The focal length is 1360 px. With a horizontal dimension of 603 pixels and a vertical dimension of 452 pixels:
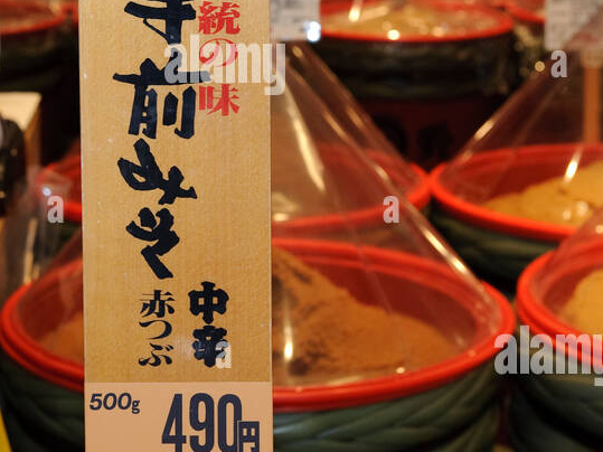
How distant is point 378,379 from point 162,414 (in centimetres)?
70

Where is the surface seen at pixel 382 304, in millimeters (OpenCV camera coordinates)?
(140, 137, 2413)

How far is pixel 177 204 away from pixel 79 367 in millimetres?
754

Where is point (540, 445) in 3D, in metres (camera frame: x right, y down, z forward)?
(0.38, 0.35, 2.23)

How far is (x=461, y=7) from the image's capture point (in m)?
4.74

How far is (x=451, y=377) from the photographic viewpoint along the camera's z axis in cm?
211

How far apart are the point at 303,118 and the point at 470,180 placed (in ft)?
2.54

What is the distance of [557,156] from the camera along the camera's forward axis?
344cm

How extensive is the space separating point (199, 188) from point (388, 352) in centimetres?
94

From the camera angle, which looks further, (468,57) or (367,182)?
(468,57)

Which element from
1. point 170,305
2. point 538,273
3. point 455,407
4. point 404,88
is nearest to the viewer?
point 170,305

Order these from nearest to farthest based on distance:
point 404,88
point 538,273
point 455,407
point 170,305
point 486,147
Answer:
1. point 170,305
2. point 455,407
3. point 538,273
4. point 486,147
5. point 404,88

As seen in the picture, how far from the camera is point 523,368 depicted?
227cm

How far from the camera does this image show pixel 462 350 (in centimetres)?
229

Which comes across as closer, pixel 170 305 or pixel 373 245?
pixel 170 305

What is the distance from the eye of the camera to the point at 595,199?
3244 millimetres

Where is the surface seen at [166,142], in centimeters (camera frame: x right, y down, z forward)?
(-14, -8, 136)

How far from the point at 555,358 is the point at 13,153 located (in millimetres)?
1282

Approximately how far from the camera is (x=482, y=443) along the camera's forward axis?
2208 millimetres

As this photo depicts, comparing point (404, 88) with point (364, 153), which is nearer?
point (364, 153)

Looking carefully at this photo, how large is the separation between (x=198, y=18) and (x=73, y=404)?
35.6 inches

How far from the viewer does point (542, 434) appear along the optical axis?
222cm

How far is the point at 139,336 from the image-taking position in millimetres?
1386
